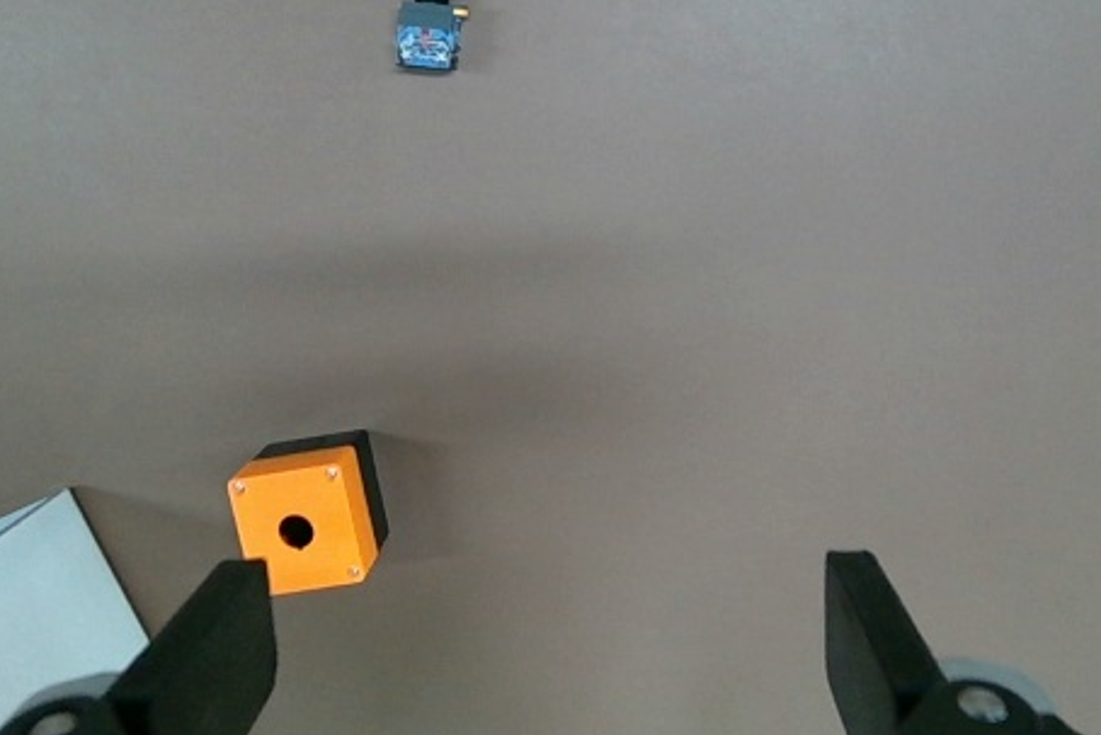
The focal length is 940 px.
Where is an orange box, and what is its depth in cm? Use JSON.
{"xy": [306, 503], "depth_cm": 57.6}
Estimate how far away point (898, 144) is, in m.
0.602
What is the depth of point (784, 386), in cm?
62.6
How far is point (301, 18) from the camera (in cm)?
59.9
